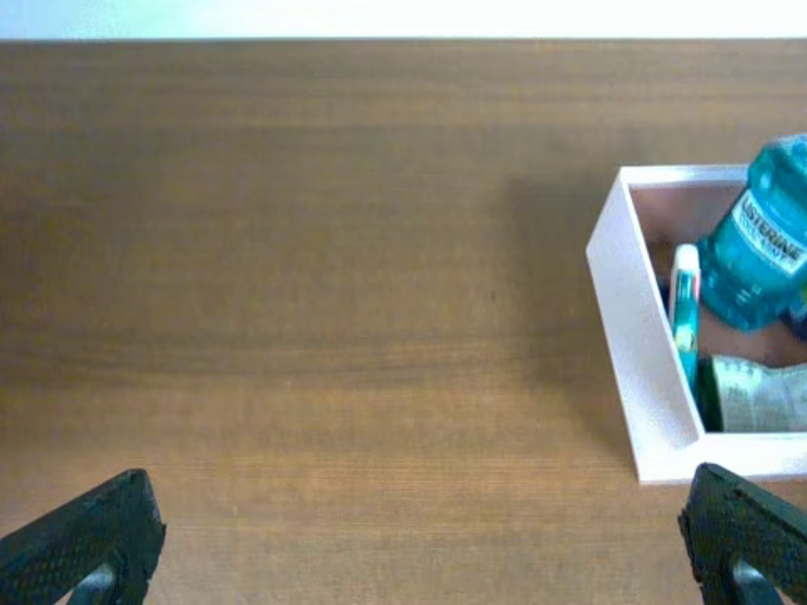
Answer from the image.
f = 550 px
To center on the bottle near <804, 212>, the arm must translate right.
The approach depth from the fingertips to the bottle near <804, 212> is about 24 cm.
